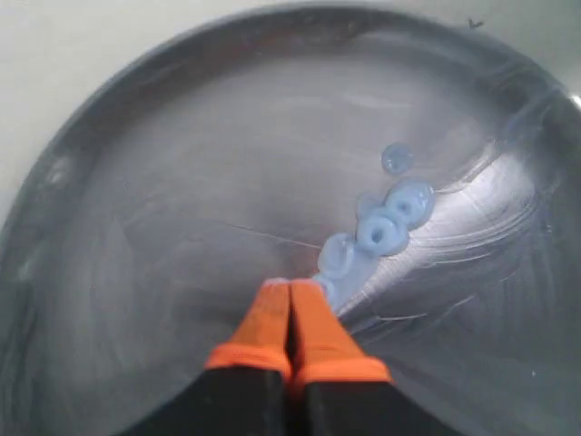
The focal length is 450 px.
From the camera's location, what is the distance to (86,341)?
185 mm

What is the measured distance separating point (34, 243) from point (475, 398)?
0.607ft

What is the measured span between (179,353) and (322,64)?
133 millimetres

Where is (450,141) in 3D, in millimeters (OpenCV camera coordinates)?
(66, -23, 184)

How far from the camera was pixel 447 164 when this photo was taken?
0.184 m

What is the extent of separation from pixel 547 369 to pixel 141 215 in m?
0.173

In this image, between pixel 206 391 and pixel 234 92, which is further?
pixel 234 92

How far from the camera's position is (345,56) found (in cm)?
18.7

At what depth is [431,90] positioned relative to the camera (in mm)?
186

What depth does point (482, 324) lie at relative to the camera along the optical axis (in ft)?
0.584

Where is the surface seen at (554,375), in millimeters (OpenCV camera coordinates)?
(103, 69, 175)

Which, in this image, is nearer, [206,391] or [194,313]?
[206,391]

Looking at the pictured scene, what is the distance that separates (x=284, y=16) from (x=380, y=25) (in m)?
0.039

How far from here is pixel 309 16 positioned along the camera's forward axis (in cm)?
18.0

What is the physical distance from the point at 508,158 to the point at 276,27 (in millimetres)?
108

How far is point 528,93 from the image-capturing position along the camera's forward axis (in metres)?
0.178

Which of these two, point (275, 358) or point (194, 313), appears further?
point (194, 313)

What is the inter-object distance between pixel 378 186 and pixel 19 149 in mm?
154

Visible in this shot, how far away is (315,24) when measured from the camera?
181 mm

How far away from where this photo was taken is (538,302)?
0.582 ft

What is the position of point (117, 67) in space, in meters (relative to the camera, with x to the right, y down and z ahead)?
(-0.075, -0.057, 0.196)
